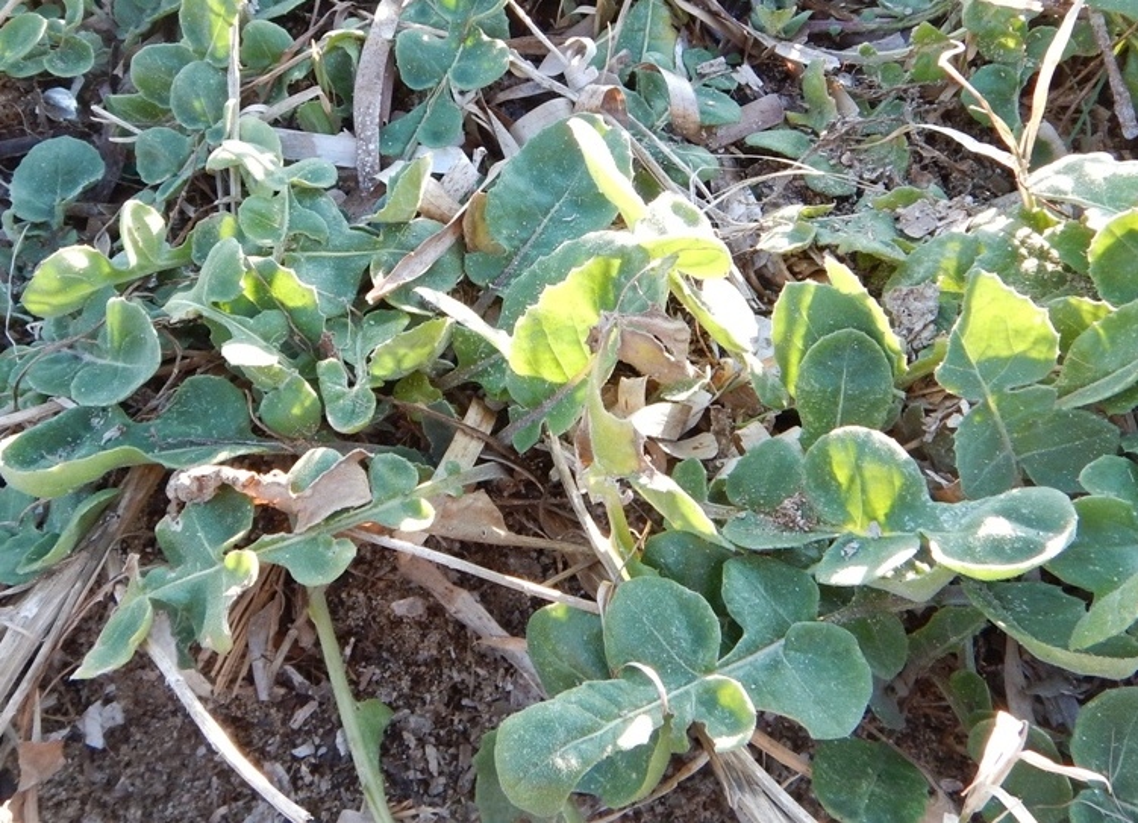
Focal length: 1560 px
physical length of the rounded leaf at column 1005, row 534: 0.031 metres
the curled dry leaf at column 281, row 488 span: 0.049 metres
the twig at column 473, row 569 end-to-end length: 0.064 metres
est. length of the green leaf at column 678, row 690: 0.081 metres
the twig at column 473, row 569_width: 0.003 metres
